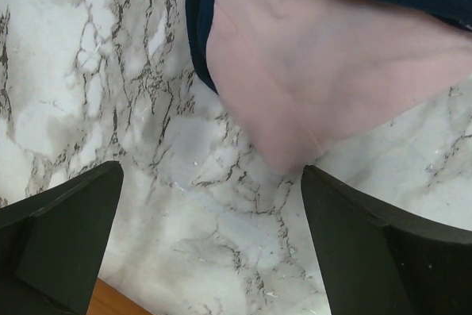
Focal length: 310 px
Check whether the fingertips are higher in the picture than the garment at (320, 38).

No.

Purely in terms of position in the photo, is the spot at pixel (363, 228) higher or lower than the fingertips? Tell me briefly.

The spot at pixel (363, 228) is lower in the photo.

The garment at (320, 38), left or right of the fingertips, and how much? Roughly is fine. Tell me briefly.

5 cm to the right or so.

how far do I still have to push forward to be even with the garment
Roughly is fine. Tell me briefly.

Around 3 cm to go.

